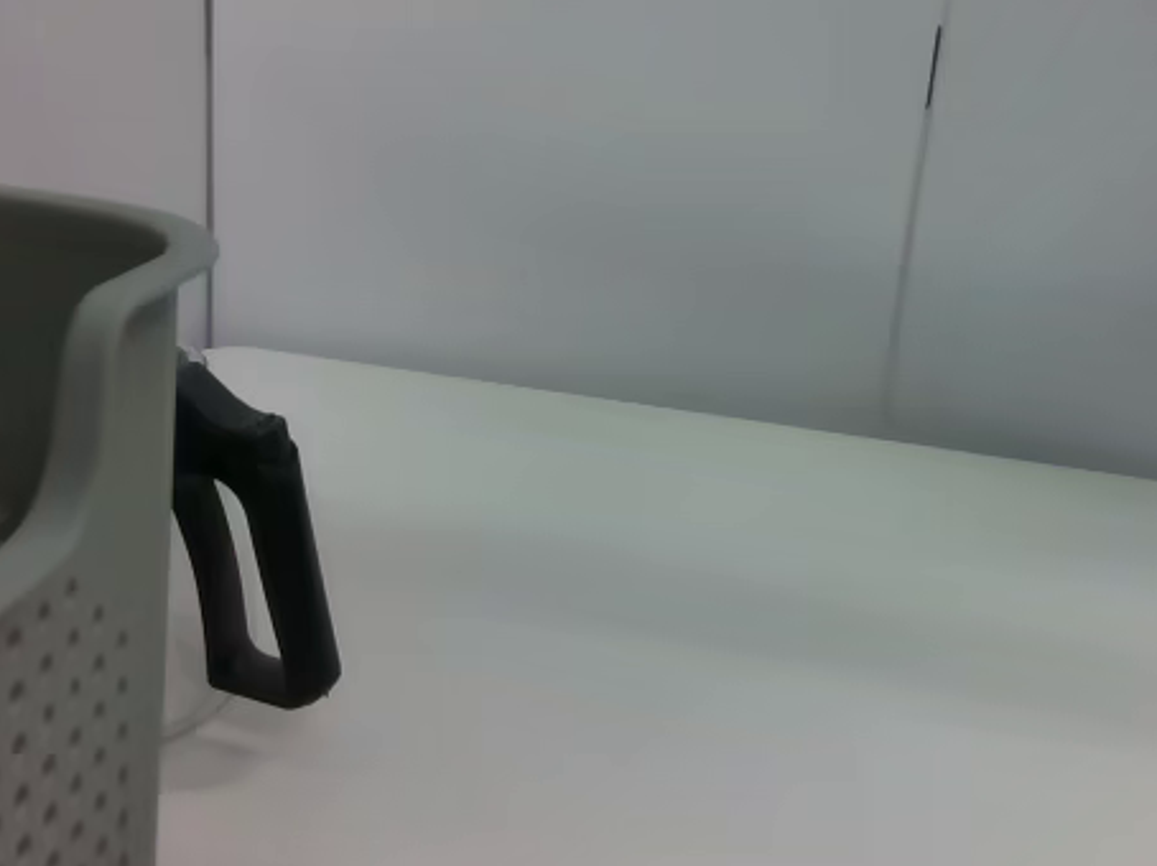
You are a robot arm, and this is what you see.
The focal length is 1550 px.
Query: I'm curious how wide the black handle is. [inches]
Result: About 1.6 inches.
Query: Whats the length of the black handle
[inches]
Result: About 4.1 inches.
